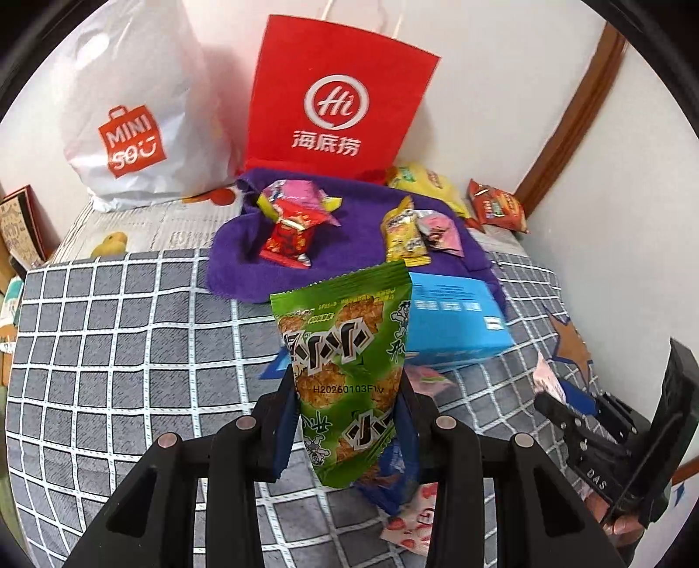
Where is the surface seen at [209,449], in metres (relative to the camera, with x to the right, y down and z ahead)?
(-0.042, 0.045, 0.067)

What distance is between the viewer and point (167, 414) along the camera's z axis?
0.164 metres

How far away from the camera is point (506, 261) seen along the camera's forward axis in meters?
0.433

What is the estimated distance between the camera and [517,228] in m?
0.559

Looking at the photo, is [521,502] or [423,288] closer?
[521,502]

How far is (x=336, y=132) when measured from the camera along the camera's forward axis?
0.321 meters

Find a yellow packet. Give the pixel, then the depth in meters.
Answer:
(404, 236), 0.321 meters

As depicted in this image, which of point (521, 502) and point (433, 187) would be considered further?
point (433, 187)

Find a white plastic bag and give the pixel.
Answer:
[131,118]

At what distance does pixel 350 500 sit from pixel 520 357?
0.933ft

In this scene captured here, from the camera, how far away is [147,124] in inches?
7.78

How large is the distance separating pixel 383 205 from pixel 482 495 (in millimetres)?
419

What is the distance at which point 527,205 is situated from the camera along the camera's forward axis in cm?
58.6

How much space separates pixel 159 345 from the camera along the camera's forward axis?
0.193 metres

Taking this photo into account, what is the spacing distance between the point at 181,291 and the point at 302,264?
12.9 cm

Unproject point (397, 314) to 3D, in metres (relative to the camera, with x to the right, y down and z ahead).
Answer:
(0.017, 0.004, 0.088)

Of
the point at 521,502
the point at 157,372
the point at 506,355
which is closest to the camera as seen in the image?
the point at 521,502

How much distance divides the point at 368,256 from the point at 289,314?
0.249 metres

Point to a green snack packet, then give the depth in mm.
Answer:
(345,363), 90 mm

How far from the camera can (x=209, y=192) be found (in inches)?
13.36

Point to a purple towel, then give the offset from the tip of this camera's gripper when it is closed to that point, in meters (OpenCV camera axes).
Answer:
(345, 258), offset (0.002, -0.088, 0.187)
